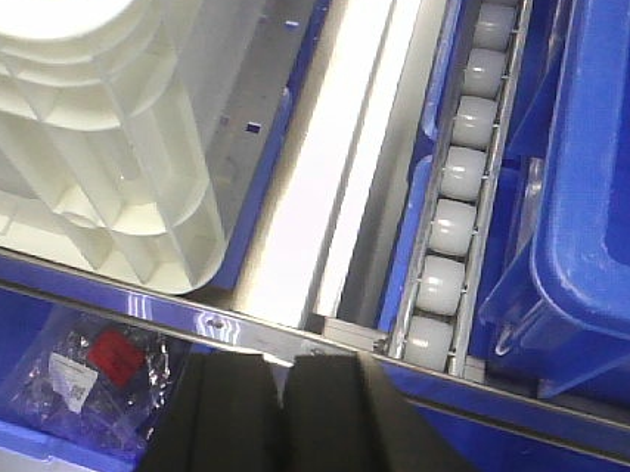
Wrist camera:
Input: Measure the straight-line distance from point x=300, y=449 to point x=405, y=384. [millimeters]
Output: 290
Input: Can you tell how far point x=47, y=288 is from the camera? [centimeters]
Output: 39.2
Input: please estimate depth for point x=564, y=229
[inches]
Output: 7.2
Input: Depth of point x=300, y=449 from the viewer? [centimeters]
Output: 9.3
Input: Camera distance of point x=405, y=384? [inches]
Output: 14.7
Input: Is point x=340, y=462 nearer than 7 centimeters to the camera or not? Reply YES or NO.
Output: NO
